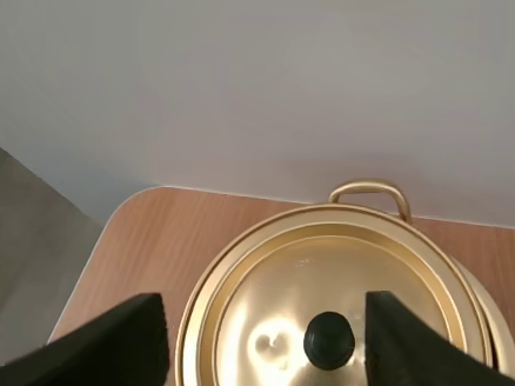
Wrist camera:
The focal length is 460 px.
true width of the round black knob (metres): 0.026
